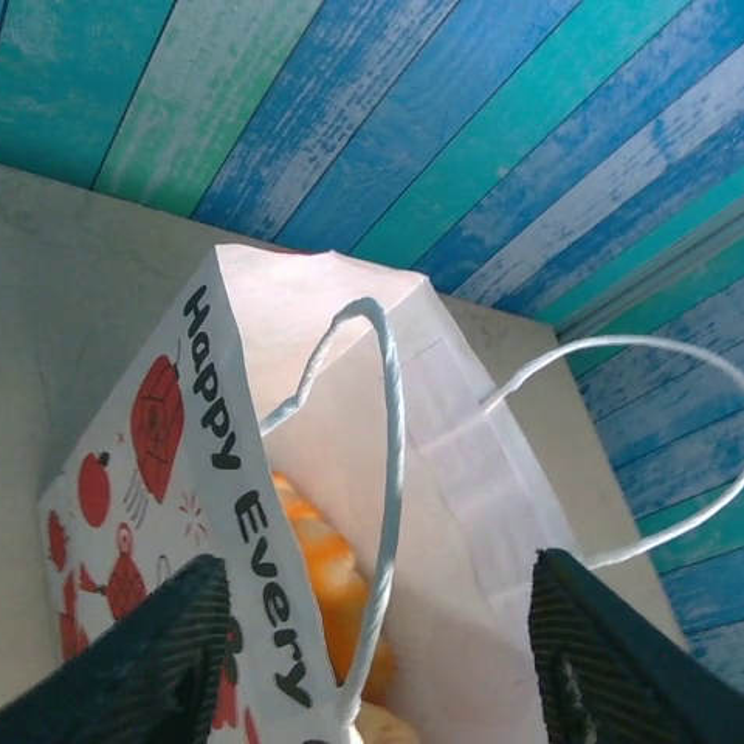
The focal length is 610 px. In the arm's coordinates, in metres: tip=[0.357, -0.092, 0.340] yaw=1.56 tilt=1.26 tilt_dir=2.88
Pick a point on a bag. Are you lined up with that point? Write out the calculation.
Bag: pixel (165, 481)
Going straight down, the gripper lands: below the image
Error right in the image ≈ 0.002 m
Error up in the image ≈ 0.082 m
Image right, in the arm's axes = (cos(yaw), sin(yaw)) = (cos(1.56), sin(1.56)) = (0.011, 1.000)
Image up, in the arm's axes = (-sin(yaw), cos(yaw)) = (-1.000, 0.011)
Move = error right · image right + error up · image up = 0.002 · (0.011, 1.000) + 0.082 · (-1.000, 0.011) = (-0.082, 0.003) m
Target = tip + move = (0.357, -0.092) + (-0.082, 0.003) = (0.275, -0.089) m
Length of the move = √((-0.082)² + 0.003²) = 0.082 m
Lined up (within 0.02 m)? 0.082 ≥ 0.02, so no
